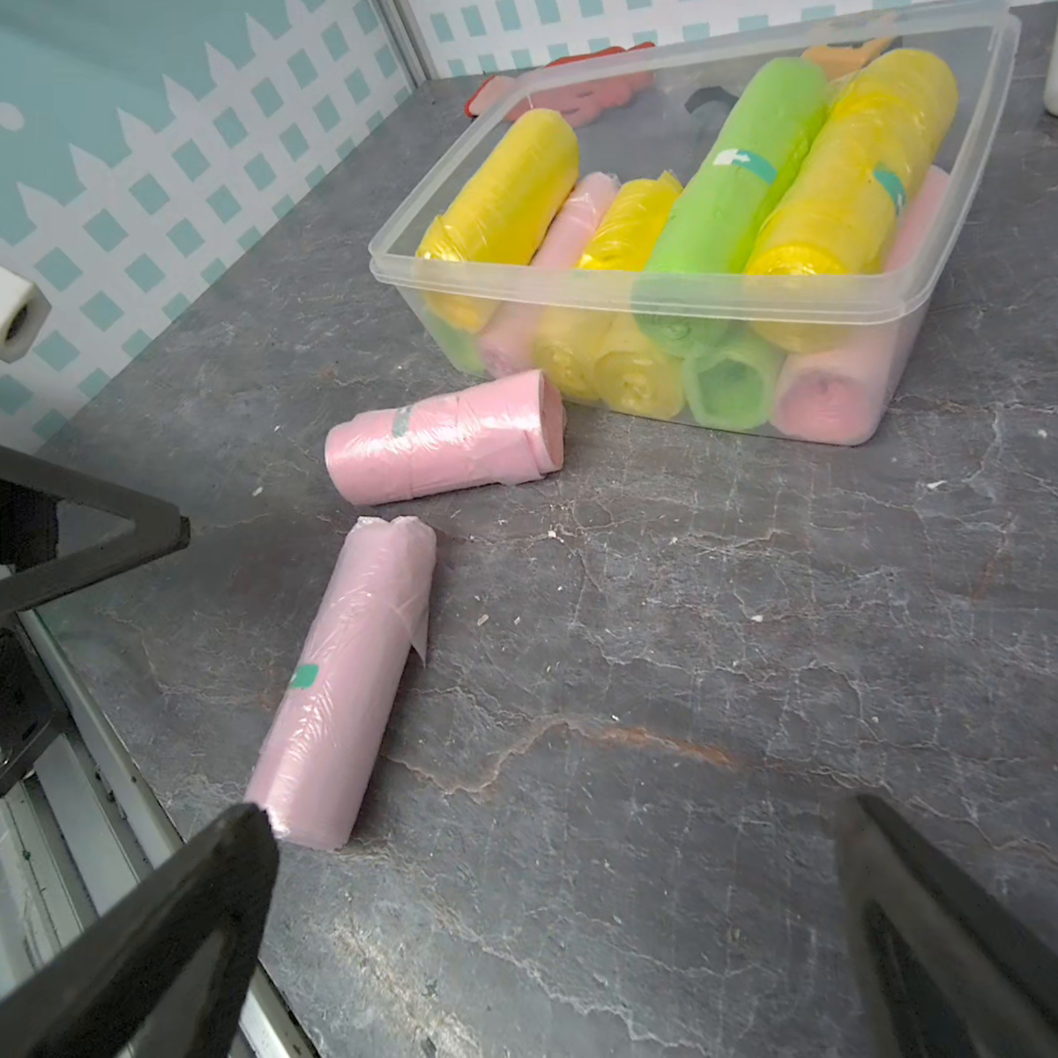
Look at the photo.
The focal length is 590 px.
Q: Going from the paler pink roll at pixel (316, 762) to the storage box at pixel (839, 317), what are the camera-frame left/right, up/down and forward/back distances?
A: Right: 7.9 inches, then up: 6.3 inches, then back: 1.2 inches
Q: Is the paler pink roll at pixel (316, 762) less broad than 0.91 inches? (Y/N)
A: N
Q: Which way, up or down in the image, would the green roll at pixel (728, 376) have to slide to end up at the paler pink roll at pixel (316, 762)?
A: Down
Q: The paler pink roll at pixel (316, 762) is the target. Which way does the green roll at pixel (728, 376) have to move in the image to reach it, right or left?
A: Left
